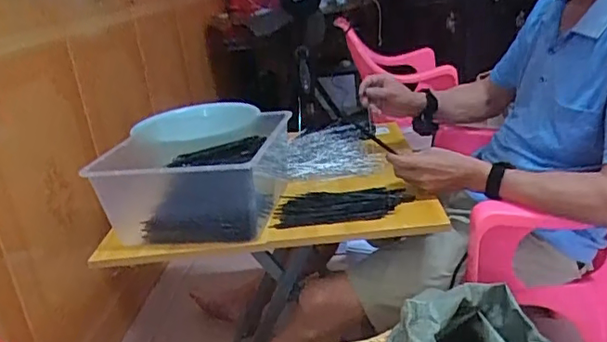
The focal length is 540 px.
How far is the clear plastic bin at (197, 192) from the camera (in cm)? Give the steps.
Edges: (78, 173), (286, 135)
True size: about 36.3 cm
Apparent size = sqrt((286 - 78)^2 + (173 - 135)^2) = 211 px
Depth = focal length * true size / apparent size = 540 * 36.3 / 211 = 92.9 cm
